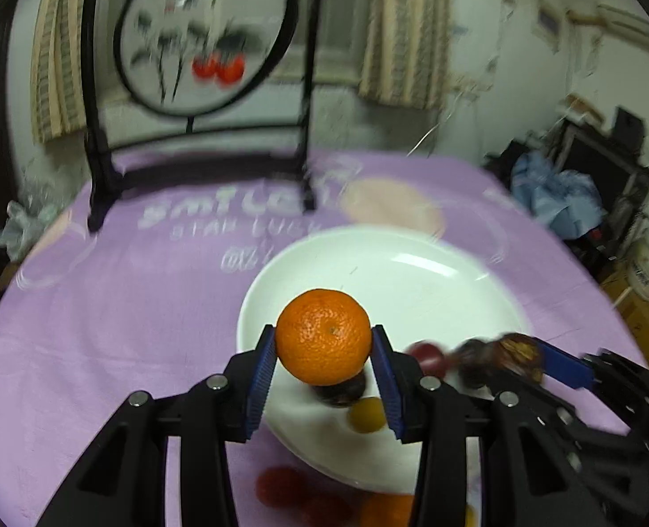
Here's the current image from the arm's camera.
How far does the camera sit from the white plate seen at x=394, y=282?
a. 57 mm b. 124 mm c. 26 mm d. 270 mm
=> d
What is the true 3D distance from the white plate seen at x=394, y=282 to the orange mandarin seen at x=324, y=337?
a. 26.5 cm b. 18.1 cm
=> b
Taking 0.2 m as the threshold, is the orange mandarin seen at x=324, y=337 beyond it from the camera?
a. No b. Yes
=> a
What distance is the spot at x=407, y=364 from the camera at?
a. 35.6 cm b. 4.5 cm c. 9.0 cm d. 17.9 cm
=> c
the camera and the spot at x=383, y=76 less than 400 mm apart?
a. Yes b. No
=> b
